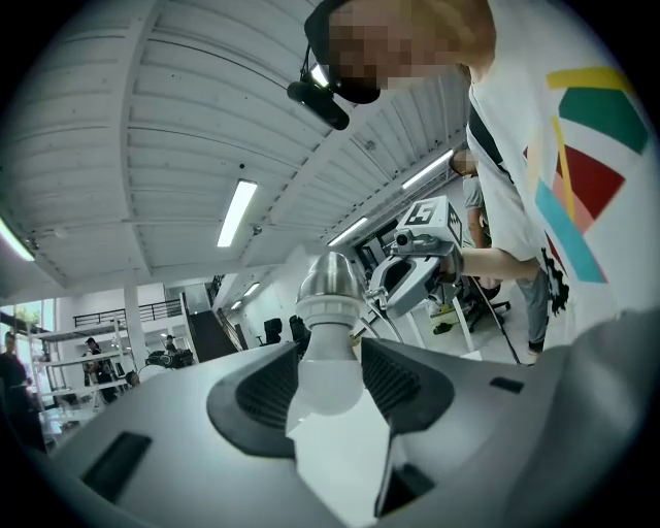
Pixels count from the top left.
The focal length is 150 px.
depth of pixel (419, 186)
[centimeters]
360 cm
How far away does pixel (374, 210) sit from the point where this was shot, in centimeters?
431 cm
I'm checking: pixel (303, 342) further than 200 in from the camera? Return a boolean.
false
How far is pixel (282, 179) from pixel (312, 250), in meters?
2.31 m
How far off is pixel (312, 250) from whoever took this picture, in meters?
4.16 m
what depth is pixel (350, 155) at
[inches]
82 in
